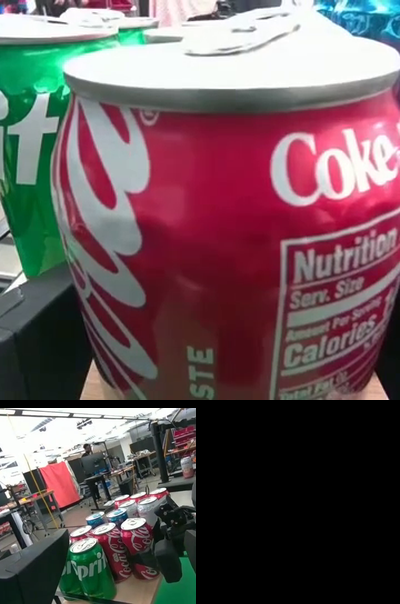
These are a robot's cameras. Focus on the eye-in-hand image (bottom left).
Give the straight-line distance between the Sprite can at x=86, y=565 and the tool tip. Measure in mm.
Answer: 236 millimeters
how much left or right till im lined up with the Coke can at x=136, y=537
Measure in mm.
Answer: Right: 38 millimeters
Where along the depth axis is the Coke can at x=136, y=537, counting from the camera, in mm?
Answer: 343 millimeters
